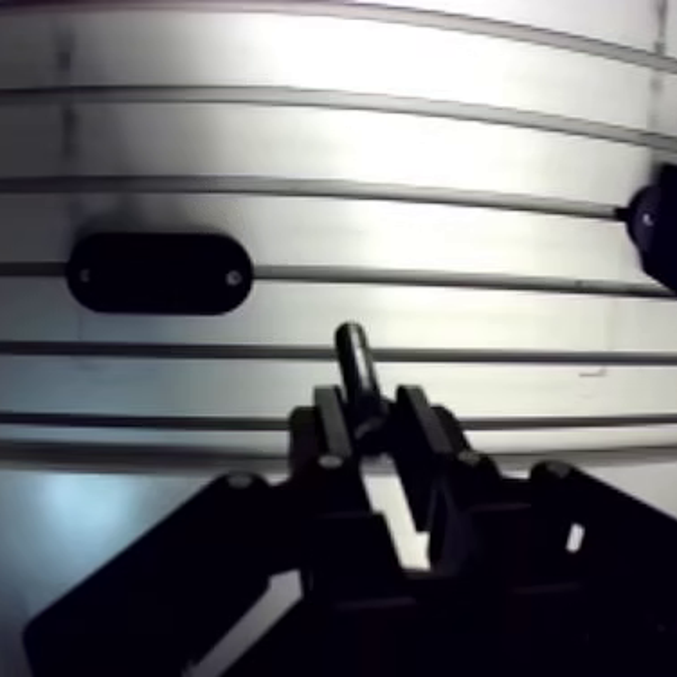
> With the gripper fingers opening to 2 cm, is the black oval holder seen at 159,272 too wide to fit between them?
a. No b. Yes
b
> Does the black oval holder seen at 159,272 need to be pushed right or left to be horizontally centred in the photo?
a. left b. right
b
